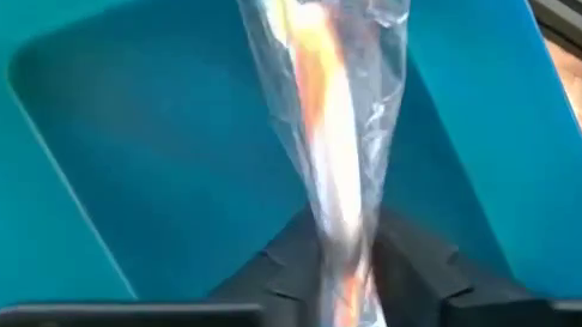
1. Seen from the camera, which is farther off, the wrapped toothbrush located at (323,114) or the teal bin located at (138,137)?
The teal bin sits farther back.
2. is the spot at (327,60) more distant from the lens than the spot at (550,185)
No.
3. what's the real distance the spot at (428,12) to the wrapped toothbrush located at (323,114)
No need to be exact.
About 97 millimetres, straight-line.
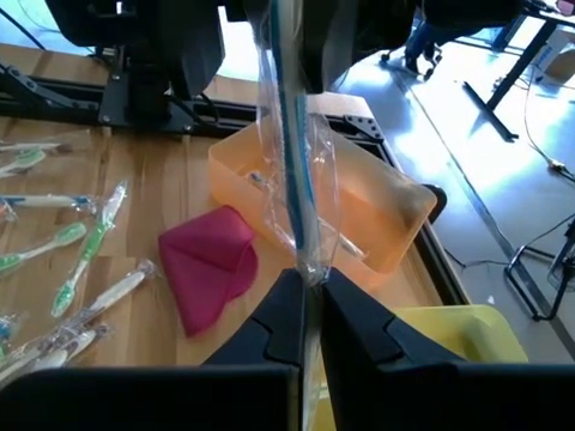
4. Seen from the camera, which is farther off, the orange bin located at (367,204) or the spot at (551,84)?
The spot at (551,84) sits farther back.
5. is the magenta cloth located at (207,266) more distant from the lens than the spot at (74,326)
Yes.
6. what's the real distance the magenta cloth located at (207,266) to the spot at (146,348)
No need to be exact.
About 102 millimetres, straight-line.
